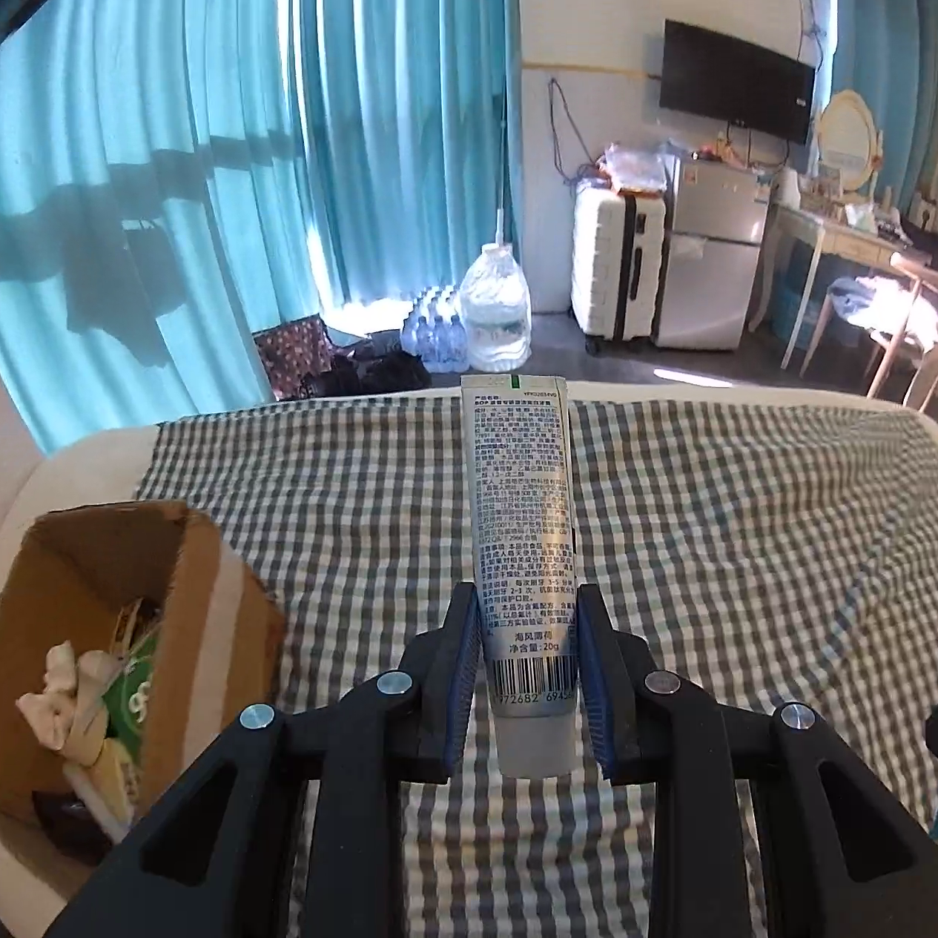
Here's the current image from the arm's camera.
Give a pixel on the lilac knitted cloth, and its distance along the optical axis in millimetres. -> Not in frame.
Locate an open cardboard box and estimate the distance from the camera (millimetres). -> <194, 566>, 216mm
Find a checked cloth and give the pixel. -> <728, 507>
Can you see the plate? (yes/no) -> No.
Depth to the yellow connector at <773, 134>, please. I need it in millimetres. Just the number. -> Not in view.
